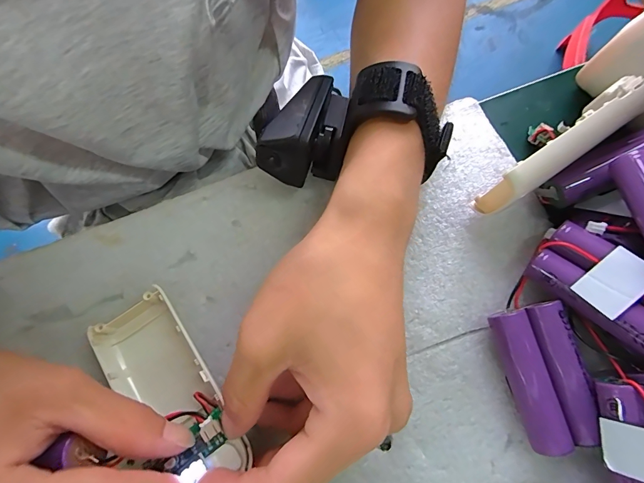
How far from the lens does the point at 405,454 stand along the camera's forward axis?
0.178 metres

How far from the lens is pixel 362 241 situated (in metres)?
0.143

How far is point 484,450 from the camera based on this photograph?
0.583 feet

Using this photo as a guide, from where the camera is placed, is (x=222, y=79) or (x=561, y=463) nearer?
(x=561, y=463)

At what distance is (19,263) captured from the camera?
20.6 cm

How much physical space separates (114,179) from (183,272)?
97mm

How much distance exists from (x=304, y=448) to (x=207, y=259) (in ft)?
0.388

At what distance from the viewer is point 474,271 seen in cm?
19.9

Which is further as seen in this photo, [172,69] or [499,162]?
[499,162]

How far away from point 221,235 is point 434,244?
0.124 meters

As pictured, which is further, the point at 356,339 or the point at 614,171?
the point at 614,171

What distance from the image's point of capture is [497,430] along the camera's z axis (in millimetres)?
180

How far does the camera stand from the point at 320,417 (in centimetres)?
12.4

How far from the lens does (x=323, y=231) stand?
145 millimetres

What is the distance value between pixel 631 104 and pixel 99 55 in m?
0.285

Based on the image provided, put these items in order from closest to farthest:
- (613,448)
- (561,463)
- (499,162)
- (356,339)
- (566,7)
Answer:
(356,339) → (613,448) → (561,463) → (499,162) → (566,7)

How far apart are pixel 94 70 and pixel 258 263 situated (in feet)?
0.445

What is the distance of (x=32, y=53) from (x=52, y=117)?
30mm

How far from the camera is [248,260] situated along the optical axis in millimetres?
203

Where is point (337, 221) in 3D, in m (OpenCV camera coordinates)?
(0.006, -0.008, 0.145)

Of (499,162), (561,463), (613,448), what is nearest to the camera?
(613,448)

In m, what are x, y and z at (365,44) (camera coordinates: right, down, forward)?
(0.026, -0.117, 0.211)

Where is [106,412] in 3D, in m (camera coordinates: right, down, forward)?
(-0.085, 0.068, 0.141)
